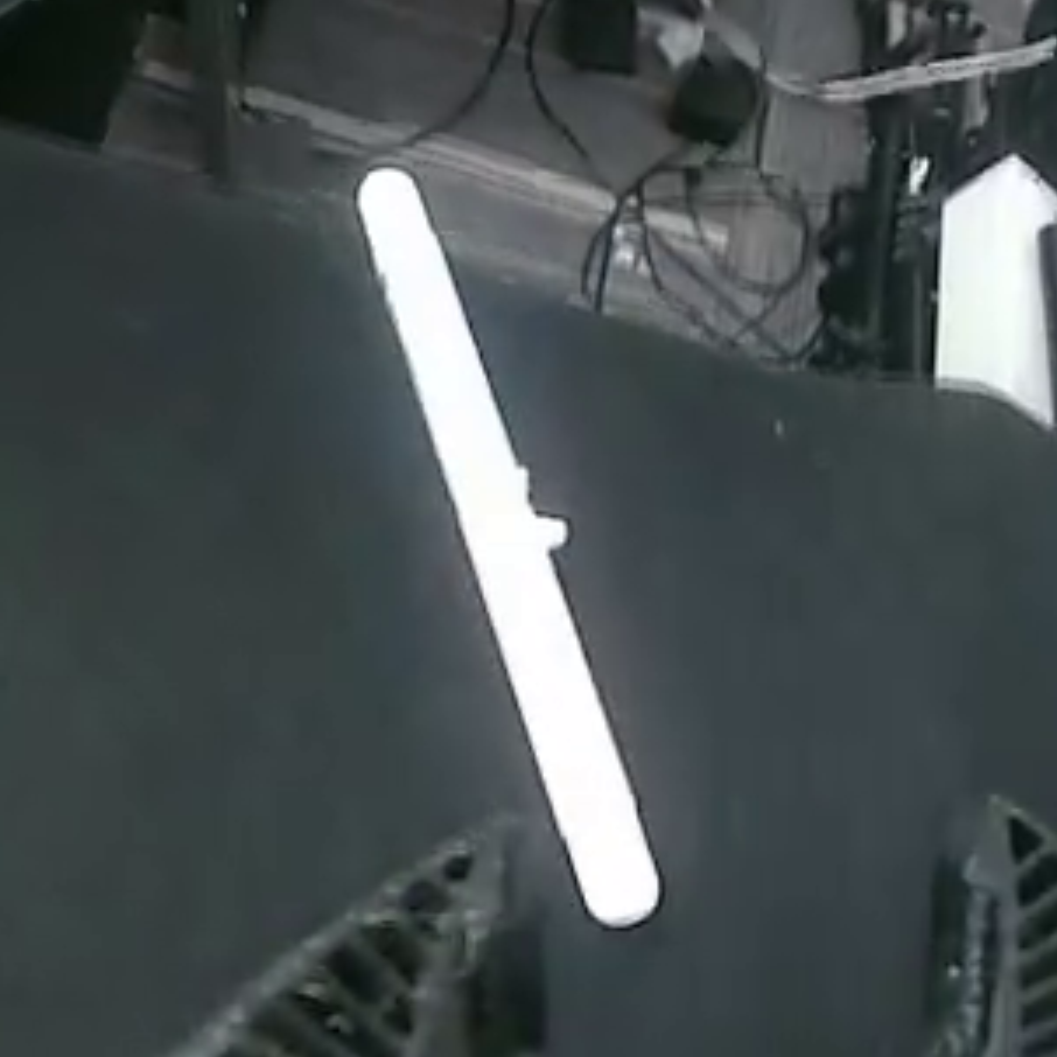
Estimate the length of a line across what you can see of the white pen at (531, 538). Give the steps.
Actual size ≈ 1.7 cm
Edges: (470, 559), (567, 527)
Apparent size = √((567 − 470)² + (559 − 527)²) = 102 px
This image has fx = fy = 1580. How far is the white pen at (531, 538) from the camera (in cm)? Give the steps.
Distance from the camera = focal length × actual size / apparent size = 1580 × 1.7 / 102 = 26.3 cm
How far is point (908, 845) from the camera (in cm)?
25.3
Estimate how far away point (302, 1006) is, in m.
0.107
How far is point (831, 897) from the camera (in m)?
0.245
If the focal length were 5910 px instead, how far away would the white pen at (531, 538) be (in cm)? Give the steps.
Distance from the camera = focal length × actual size / apparent size = 5910 × 1.7 / 102 = 98.5 cm
